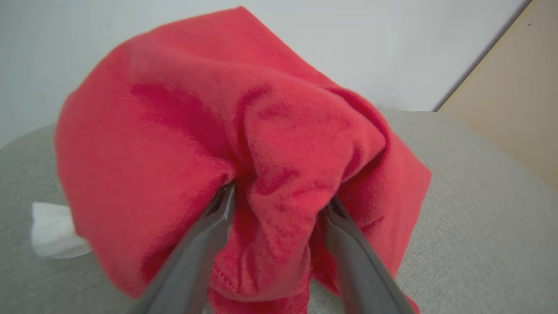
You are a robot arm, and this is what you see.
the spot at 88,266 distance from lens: 0.10 m
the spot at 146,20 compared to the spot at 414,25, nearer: the spot at 146,20
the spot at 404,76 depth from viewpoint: 0.58 m
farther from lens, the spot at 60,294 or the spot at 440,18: the spot at 440,18
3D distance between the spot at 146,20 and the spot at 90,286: 0.31 m
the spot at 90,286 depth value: 0.10 m
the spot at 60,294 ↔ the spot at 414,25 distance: 0.68 m
